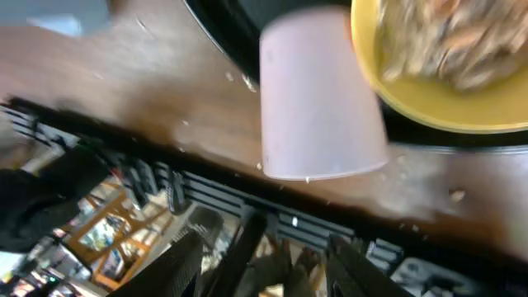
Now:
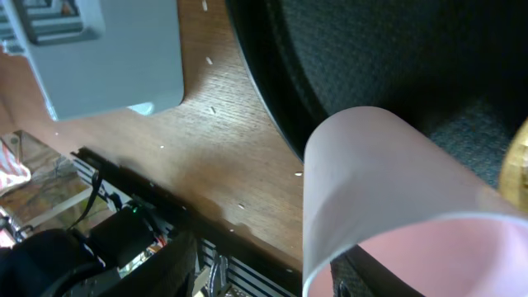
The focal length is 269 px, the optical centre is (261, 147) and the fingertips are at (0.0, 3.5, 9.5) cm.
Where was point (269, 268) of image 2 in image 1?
[220, 176]
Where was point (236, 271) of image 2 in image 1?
[191, 185]
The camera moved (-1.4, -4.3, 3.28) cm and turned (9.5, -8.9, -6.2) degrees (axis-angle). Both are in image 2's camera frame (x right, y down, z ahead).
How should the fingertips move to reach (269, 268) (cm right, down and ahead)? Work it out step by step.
Same point in image 1: (220, 176)
Lens distortion: small
With the camera's turn undone = (220, 176) rotated by (-9.5, 8.9, 6.2) degrees = (256, 219)
Disparity in y = 219 - 268 = -49 px
Pixels from centre = 219 - 147 = 72 px
Depth = (focal length * move down - pixels from centre * move ahead) / disparity = (269 * (-4.3) - 72 * 3.28) / (-49) = (-1156.7 - 236.16) / (-49) = -1392.86 / (-49) = 28.4 cm
Right of the camera = (x - centre x) * depth / focal length = (269 - 261) * 28.4 / 269 = 0.8 cm
Down from the camera = (y - centre y) * depth / focal length = (268 - 147) * 28.4 / 269 = 12.8 cm
Offset = (right, down, depth) - fingertips = (0.8, 12.8, 28.4) - (0.0, 3.5, 9.5) = (0.8, 9.3, 18.9) cm
Would the fingertips close on that exact spot? no
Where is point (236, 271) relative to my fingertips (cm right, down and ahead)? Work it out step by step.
Same point in image 1: (191, 185)
Lens distortion: small
With the camera's turn undone = (191, 185) rotated by (-9.5, 8.9, 6.2) degrees = (226, 224)
Disparity in y = 224 - 271 = -47 px
Pixels from centre = 224 - 147 = 77 px
Depth = (focal length * move down - pixels from centre * move ahead) / disparity = (269 * (-4.3) - 77 * 3.28) / (-47) = (-1156.7 - 252.56) / (-47) = -1409.26 / (-47) = 30.0 cm
Right of the camera = (x - centre x) * depth / focal length = (236 - 261) * 30.0 / 269 = -2.8 cm
Down from the camera = (y - centre y) * depth / focal length = (271 - 147) * 30.0 / 269 = 13.8 cm
Offset = (right, down, depth) - fingertips = (-2.8, 13.8, 30.0) - (0.0, 3.5, 9.5) = (-2.8, 10.3, 20.5) cm
Would the fingertips close on that exact spot? no
